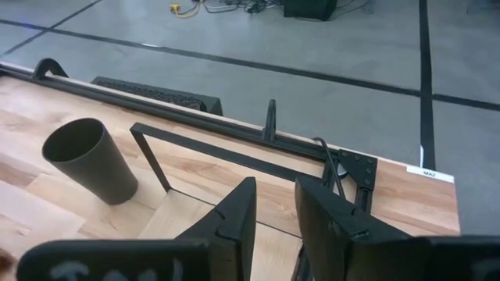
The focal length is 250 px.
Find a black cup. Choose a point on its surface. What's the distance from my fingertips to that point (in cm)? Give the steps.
Where the fingertips would meet: at (275, 184), depth ≈ 10.9 cm
Black cup: at (72, 144), depth ≈ 36.0 cm
Forward = object depth - fingertip depth = 36.0 - 10.9 = 25.1 cm
Right of the fingertips ≈ -26.7 cm
Down from the fingertips ≈ -1.4 cm
Distance = √(forward² + right² + down²) = √(25.1² + (-26.7)² + (-1.4)²) = 36.7 cm
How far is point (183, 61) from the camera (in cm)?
223.0
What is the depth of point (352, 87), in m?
1.854
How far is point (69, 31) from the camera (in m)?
2.748
